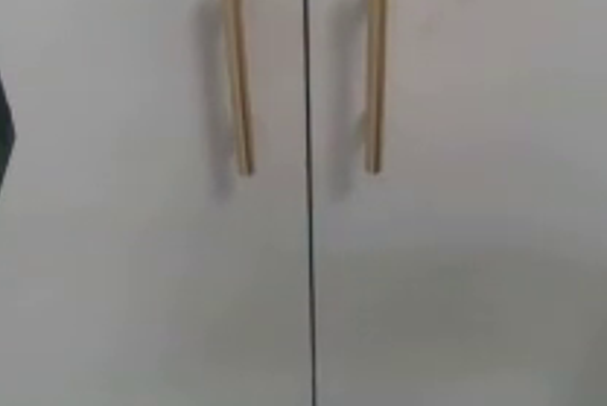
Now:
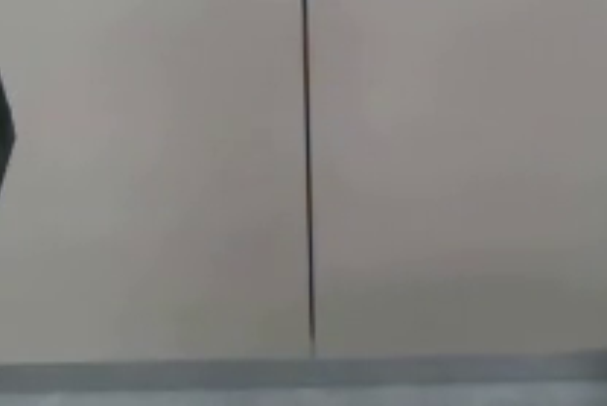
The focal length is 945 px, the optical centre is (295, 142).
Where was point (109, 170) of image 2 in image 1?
[152, 369]
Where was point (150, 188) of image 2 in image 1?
[185, 381]
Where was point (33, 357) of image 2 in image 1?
out of view
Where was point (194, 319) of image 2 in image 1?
out of view
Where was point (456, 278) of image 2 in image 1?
out of view
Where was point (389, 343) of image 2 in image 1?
out of view
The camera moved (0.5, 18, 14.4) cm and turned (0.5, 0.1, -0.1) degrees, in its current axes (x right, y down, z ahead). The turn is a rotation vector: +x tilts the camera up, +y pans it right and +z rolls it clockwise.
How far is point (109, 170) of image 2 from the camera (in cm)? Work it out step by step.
Same point in image 1: (152, 369)
Lens distortion: small
Without the rotation = (152, 369) rotated by (-0.5, -0.1, 0.1) degrees = (150, 378)
Parallax in y = 378 - 170 = 208 px
Pixels from centre = 378 - 142 = 236 px
Depth = (focal length * move down - pixels from centre * move ahead) / parallax = (945 * 18 - 236 * 14.4) / 208 = (17010 - 3398.4) / 208 = 13611.6 / 208 = 65.4 cm
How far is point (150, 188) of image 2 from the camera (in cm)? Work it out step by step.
Same point in image 1: (185, 381)
Lens distortion: small
Without the rotation = (185, 381) rotated by (-0.5, -0.1, 0.1) degrees = (183, 390)
Parallax in y = 390 - 188 = 202 px
Pixels from centre = 390 - 142 = 248 px
Depth = (focal length * move down - pixels from centre * move ahead) / parallax = (945 * 18 - 248 * 14.4) / 202 = (17010 - 3571.2) / 202 = 13438.8 / 202 = 66.5 cm
